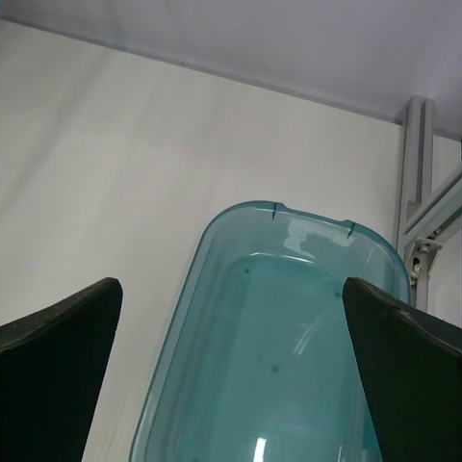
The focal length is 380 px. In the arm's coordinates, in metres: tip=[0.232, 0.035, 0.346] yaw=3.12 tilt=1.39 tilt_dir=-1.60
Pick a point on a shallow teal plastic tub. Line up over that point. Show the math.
Shallow teal plastic tub: pixel (256, 380)
Spot straight below the gripper: (211, 393)
Offset right in the picture ~ 0.054 m
Offset up in the picture ~ 0.016 m
Picture right, in the arm's axes = (cos(yaw), sin(yaw)) = (cos(3.12), sin(3.12)) = (-1.000, 0.022)
Picture up, in the arm's axes = (-sin(yaw), cos(yaw)) = (-0.022, -1.000)
Move = offset right * picture right + offset up * picture up = 0.054 * (-1.000, 0.022) + 0.016 * (-0.022, -1.000) = (-0.054, -0.015) m
New position = tip + move = (0.232, 0.035) + (-0.054, -0.015) = (0.178, 0.020) m
Distance to move = sqrt((-0.054)**2 + (-0.015)**2) = 0.056 m
Lined up before the move (within 0.02 m)? 0.056 >= 0.02, so no
